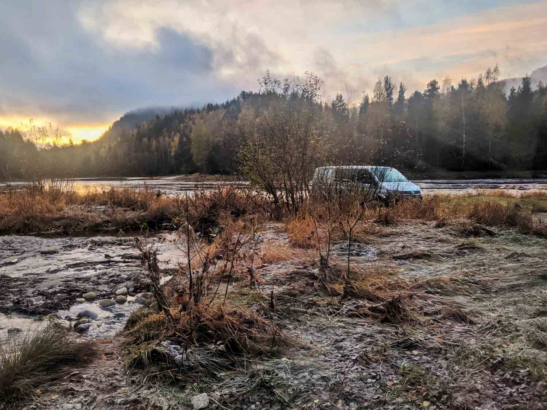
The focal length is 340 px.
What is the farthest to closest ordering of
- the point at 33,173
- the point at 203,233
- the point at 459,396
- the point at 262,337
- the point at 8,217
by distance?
1. the point at 33,173
2. the point at 8,217
3. the point at 203,233
4. the point at 262,337
5. the point at 459,396

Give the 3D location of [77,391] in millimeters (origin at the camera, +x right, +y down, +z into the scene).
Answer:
(-1342, 1281, 2316)

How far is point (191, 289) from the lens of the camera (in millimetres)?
3143

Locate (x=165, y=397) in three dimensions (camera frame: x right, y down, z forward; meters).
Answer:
(-0.73, 1.30, 2.28)

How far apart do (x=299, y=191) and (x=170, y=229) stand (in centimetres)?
453

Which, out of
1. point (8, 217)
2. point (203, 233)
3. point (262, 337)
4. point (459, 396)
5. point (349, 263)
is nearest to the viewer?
point (459, 396)

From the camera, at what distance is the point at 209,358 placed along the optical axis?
8.64 ft

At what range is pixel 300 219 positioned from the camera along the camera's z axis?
7699 millimetres

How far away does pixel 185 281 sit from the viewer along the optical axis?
4.46 m

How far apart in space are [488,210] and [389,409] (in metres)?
7.10

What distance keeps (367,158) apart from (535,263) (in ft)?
15.0

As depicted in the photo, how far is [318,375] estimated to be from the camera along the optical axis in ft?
8.03

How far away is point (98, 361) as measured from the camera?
2.72 meters

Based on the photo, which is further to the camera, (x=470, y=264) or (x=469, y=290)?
(x=470, y=264)

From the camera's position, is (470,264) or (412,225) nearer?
(470,264)

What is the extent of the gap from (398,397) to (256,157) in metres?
7.97

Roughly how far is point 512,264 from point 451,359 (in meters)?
2.94

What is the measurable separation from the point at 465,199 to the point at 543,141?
45982 millimetres

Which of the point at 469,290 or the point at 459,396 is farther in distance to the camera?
the point at 469,290

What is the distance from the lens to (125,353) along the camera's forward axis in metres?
2.84

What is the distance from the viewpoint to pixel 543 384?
2195mm

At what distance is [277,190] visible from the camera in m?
9.81

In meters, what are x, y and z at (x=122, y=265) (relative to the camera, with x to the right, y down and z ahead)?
(-2.87, 1.15, 6.42)
